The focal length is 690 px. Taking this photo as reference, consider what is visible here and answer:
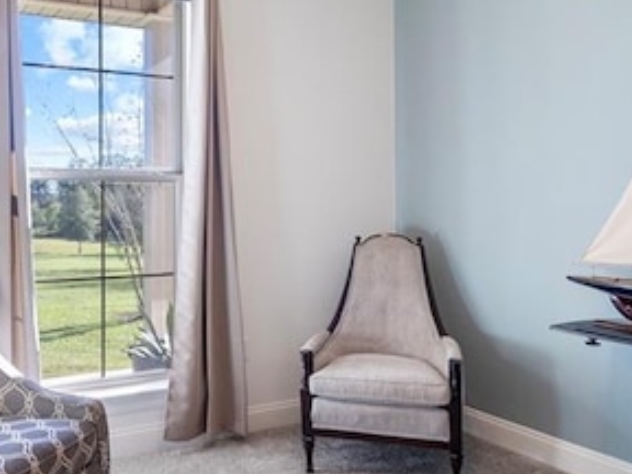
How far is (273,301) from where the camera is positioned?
3.63 metres

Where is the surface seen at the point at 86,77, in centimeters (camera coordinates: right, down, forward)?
(-108, -75, 309)

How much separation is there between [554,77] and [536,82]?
9 cm

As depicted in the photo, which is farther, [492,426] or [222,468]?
[492,426]

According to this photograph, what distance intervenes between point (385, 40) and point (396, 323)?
1.62 m

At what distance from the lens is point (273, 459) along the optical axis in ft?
10.3

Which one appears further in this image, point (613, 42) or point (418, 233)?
point (418, 233)

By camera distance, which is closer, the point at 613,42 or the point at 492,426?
the point at 613,42

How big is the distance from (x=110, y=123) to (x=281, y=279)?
121 cm

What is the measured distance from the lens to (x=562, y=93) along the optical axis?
10.5 ft

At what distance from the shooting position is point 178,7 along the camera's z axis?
132 inches

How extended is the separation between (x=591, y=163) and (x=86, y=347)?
7.84 ft

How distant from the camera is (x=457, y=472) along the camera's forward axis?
2895mm

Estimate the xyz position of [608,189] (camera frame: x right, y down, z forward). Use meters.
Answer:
(1.18, -0.20, 3.04)

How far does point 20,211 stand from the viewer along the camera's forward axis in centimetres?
270

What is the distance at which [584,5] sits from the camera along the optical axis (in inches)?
122

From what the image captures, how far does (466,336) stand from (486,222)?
60 centimetres

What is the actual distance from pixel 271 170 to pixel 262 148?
0.12 meters

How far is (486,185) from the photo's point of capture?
3.54m

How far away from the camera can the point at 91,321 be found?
3.17 m

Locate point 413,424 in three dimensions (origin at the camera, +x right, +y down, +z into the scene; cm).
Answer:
(38, 77, 294)
